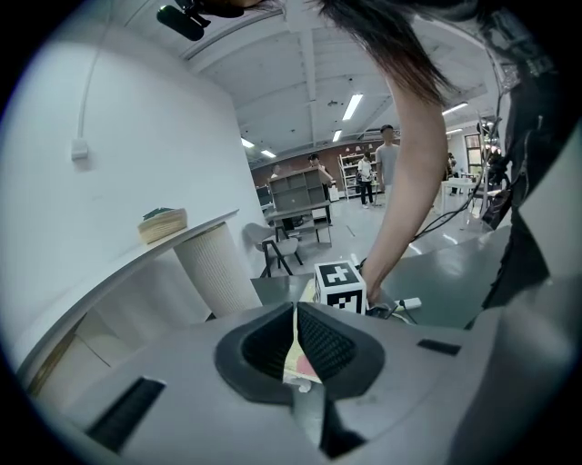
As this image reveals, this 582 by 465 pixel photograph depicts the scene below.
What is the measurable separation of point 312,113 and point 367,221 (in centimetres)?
287.9

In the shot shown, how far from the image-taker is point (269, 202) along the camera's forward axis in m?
4.245

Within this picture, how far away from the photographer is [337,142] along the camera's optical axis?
15.643 feet

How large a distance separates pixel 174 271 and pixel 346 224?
9.912ft

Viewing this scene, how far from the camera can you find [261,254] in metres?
1.921

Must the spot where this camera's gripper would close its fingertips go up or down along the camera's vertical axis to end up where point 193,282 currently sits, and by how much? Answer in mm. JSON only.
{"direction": "down", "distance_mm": 182}

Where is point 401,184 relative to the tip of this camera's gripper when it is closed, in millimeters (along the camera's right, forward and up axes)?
(152, 55, 125)

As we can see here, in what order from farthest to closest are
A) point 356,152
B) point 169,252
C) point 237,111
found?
point 356,152
point 237,111
point 169,252

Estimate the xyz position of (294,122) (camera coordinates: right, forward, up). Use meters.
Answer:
(0.043, 3.196, 3.097)

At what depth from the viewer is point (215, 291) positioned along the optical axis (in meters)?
0.567

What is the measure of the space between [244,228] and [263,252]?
20.48 inches

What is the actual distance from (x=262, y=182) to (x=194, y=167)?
439.9cm

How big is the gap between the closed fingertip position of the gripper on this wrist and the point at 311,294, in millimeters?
390

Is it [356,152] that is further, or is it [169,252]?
[356,152]

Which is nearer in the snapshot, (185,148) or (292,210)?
(185,148)

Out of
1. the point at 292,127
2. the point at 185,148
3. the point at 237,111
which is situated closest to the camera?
the point at 185,148

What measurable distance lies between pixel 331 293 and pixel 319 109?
4.134 metres

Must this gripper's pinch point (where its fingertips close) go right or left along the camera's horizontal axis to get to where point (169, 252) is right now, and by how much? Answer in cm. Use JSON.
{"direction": "left", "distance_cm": 79.9}

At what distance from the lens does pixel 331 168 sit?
16.749 feet

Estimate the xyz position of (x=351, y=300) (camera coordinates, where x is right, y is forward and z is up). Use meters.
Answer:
(0.082, 0.172, -0.093)

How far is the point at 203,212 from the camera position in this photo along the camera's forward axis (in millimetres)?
1046

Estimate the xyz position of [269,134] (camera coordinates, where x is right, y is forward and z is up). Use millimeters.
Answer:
(-706, 3663, 3041)

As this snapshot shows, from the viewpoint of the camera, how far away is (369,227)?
2.543m

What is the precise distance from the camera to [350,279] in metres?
0.184

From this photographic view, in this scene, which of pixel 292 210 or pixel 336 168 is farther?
pixel 336 168

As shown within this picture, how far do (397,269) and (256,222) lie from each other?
69.99 inches

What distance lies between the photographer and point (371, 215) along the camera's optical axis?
3.084 meters
